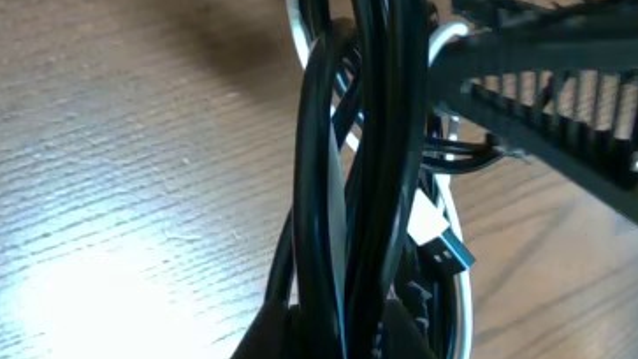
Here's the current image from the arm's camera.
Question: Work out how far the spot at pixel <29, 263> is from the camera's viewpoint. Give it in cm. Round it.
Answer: Approximately 21 cm

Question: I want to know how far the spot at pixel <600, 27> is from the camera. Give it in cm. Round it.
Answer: Approximately 12 cm

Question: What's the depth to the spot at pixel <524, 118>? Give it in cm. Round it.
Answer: Approximately 15 cm

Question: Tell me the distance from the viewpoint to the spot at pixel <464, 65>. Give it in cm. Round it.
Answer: Approximately 15 cm

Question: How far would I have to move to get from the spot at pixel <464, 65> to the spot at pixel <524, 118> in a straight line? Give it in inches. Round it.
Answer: Approximately 1 in

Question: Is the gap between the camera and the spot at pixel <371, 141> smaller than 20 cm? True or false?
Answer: True

